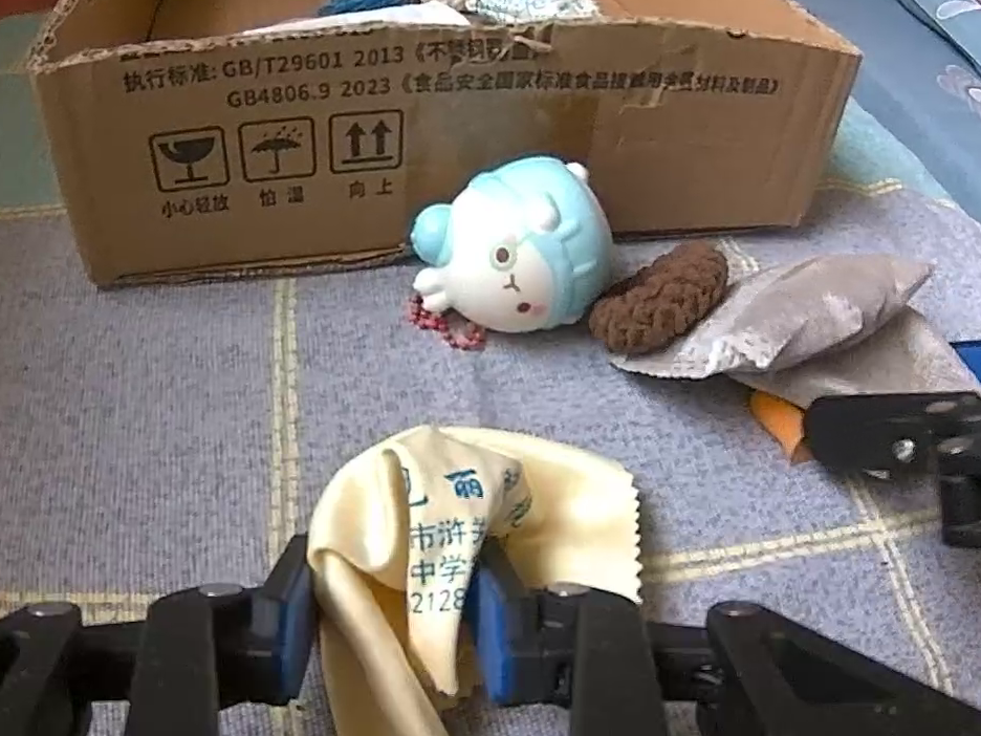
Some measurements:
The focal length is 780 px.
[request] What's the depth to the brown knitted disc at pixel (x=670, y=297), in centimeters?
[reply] approximately 19 centimeters
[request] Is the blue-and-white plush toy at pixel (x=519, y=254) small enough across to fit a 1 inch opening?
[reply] no
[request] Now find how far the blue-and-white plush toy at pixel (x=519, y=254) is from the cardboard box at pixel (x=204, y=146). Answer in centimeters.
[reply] approximately 9 centimeters
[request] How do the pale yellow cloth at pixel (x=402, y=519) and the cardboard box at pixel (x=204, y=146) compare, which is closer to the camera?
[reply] the pale yellow cloth
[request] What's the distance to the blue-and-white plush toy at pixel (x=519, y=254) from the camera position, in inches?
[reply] approximately 8 inches
